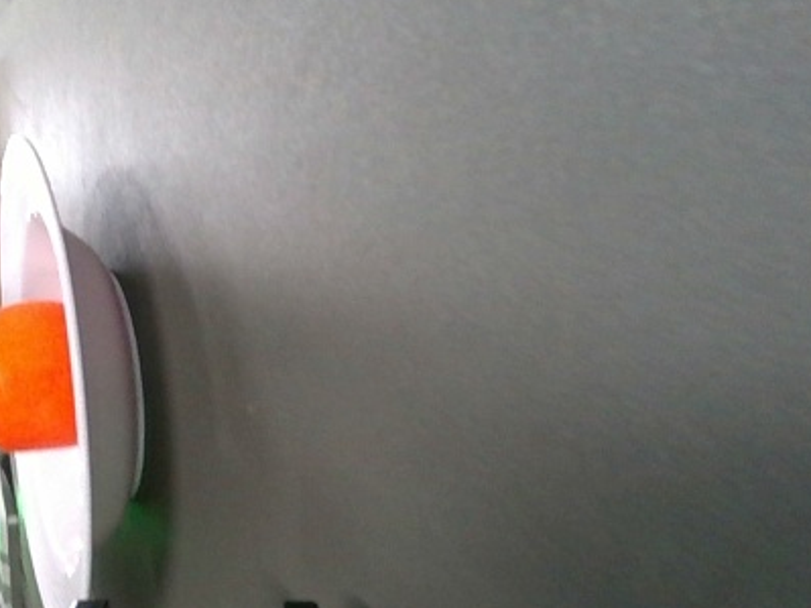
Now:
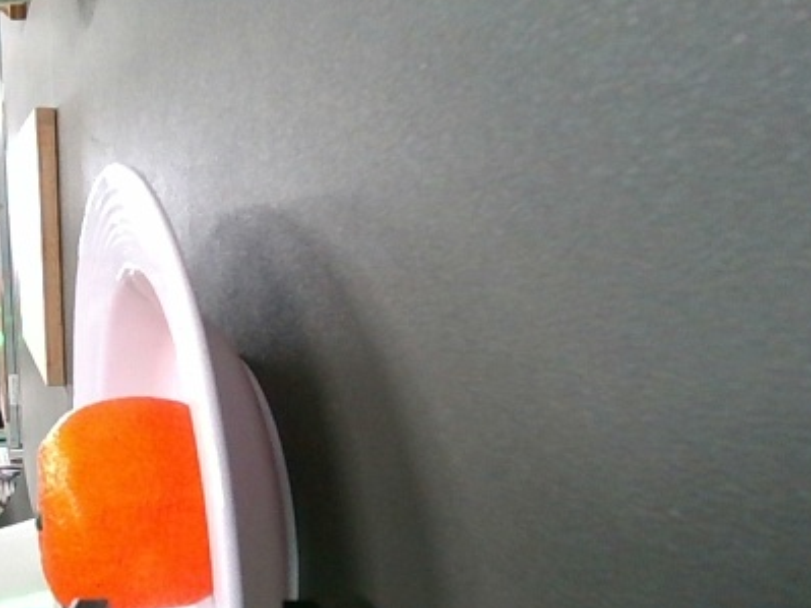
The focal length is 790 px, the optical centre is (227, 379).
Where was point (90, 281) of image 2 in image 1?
[10, 218]
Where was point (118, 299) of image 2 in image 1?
[29, 236]
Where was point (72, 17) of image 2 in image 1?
out of view
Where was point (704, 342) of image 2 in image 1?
[266, 239]
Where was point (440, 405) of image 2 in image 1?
[196, 285]
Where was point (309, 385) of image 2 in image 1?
[146, 283]
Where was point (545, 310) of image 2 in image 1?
[226, 227]
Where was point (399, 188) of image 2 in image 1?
[177, 159]
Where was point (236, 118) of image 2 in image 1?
[106, 102]
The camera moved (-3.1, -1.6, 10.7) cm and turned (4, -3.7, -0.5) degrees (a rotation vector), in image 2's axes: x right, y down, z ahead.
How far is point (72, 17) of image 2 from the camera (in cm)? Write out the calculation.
Match in image 1: out of view, so can't triangulate
Depth ≈ 52.8 cm
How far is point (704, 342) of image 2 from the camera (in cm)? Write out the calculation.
Match in image 1: (266, 239)
Lens distortion: small
Corrected for the turn = (266, 239) rotated by (-4, 3.7, 0.5) degrees = (318, 295)
Disparity in x = 318 - 704 = -386 px
Pixels from centre = 318 - 227 = 91 px
Depth = (focal length * move right - pixels from centre * move ahead) / disparity = (790 * (-3.1) - 91 * 10.7) / (-386) = (-2449 - 973.7) / (-386) = -3422.7 / (-386) = 8.9 cm
